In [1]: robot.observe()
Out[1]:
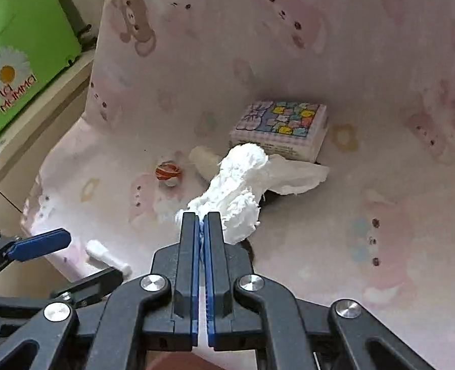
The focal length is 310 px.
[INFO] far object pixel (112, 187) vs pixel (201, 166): Pixel (112, 187)
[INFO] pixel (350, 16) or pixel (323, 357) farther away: Pixel (350, 16)
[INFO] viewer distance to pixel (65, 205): 12.5 inches
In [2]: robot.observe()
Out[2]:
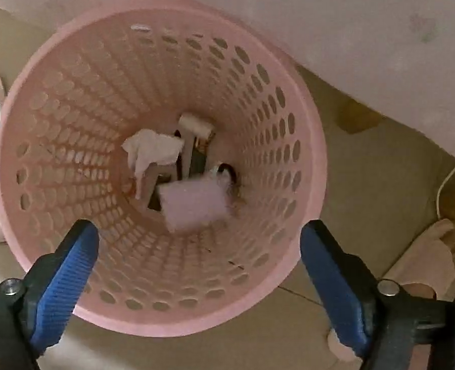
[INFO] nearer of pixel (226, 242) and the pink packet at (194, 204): Pixel (226, 242)
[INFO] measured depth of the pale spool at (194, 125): 15.6 inches
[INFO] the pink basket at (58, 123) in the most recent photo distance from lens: 9.9 inches
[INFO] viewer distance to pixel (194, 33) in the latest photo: 8.7 inches
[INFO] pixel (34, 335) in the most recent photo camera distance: 2.3 inches
